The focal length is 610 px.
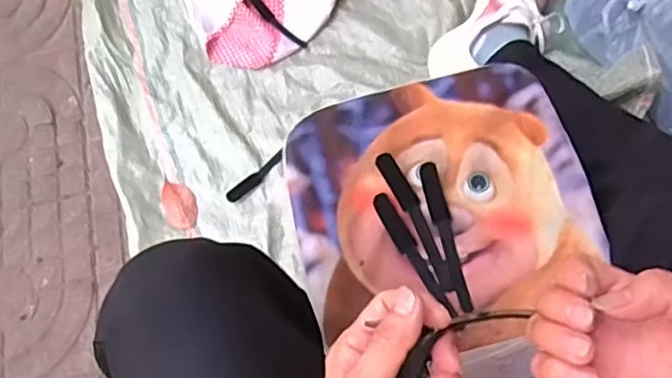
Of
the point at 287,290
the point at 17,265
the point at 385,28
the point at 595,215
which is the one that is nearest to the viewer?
the point at 287,290

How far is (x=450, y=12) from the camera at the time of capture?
0.870m

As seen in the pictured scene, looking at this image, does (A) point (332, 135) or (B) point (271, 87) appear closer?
(A) point (332, 135)

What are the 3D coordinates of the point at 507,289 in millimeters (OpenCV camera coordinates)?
(146, 86, 518)

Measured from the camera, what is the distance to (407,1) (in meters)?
0.922

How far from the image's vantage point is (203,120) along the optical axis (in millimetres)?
876

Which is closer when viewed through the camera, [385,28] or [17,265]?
[17,265]

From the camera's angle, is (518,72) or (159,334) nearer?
(159,334)

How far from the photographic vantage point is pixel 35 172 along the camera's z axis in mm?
874

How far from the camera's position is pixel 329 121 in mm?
577

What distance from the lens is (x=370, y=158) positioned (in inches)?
22.17

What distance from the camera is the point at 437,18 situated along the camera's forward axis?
895mm

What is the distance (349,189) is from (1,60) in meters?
0.700

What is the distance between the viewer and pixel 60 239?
0.836 metres

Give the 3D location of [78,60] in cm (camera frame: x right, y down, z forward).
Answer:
(-40.1, -20.0, 94.3)

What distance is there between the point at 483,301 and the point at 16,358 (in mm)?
610

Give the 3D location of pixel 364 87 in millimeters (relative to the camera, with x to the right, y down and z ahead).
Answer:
(42, -147, 880)

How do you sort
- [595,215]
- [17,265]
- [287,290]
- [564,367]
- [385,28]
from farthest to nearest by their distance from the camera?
1. [385,28]
2. [17,265]
3. [595,215]
4. [287,290]
5. [564,367]

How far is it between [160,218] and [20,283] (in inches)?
8.15

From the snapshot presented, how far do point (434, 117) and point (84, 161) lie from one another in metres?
0.550

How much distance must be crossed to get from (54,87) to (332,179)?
584 mm

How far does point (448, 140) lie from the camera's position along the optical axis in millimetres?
568

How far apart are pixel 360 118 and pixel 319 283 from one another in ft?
0.539
